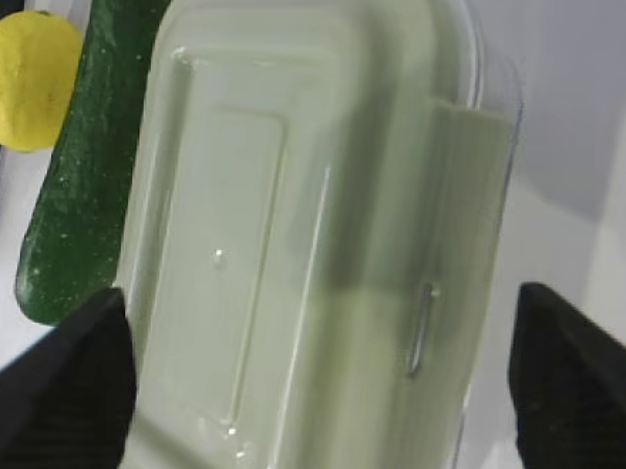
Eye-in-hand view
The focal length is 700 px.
Q1. For a narrow frame that holds only half the photo, right or left, which half should go in so the lemon is included?
A1. left

Q2. If this photo were cut into a left photo and a right photo, which one, left or right, would the cucumber mostly be missing from?
A2. right

Q3. To come at the lemon from its side facing away from the gripper, should you approach it from its right or left, in the camera's view?
A3. left

